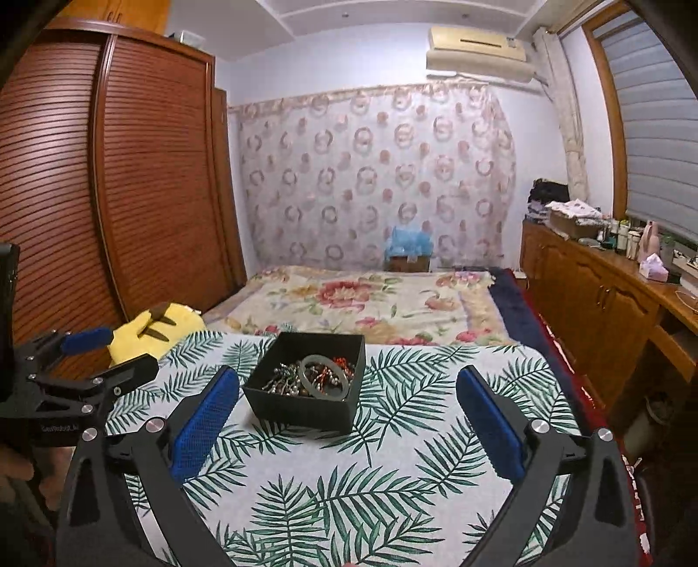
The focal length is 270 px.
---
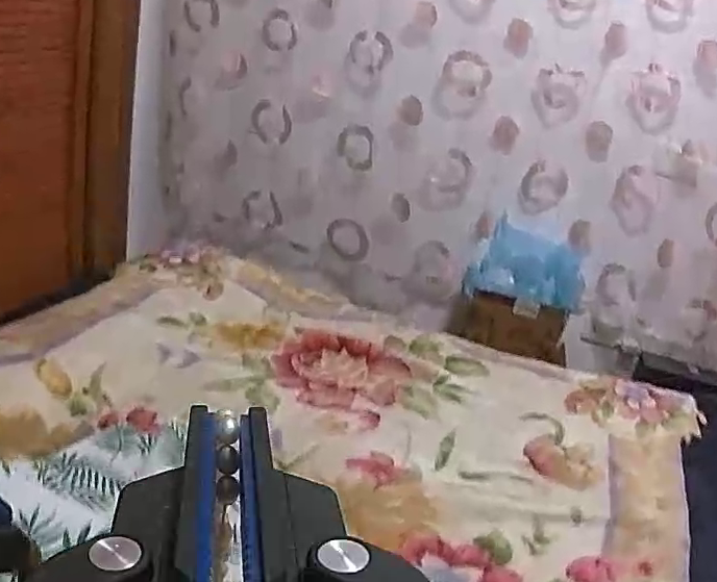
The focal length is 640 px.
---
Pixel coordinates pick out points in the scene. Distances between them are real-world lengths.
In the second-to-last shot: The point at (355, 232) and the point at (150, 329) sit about 1.78 meters from each other.
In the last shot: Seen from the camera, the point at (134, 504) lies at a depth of 0.09 meters.
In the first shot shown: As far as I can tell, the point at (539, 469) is 0.04 meters from the camera.
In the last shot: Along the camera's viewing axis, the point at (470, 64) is 1.94 meters out.
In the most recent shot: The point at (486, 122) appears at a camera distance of 1.99 meters.
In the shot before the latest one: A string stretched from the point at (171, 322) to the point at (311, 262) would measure 1.70 meters.
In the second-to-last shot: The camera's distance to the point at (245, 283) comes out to 1.54 meters.
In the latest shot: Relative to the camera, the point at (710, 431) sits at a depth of 1.21 meters.
